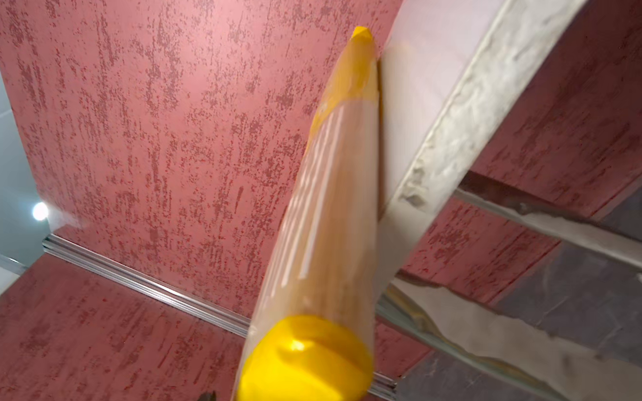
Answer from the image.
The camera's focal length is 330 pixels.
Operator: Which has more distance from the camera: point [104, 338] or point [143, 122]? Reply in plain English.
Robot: Looking at point [143, 122] and point [104, 338], the one further back is point [104, 338].
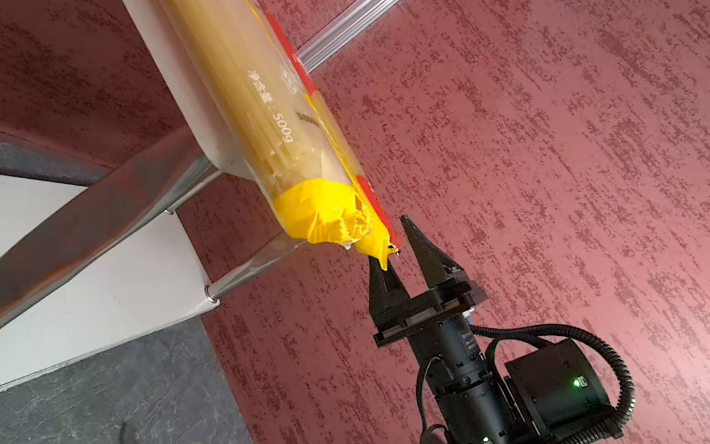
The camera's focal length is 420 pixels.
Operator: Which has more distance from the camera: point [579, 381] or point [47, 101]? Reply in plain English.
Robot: Looking at point [47, 101] and point [579, 381], the one further back is point [47, 101].
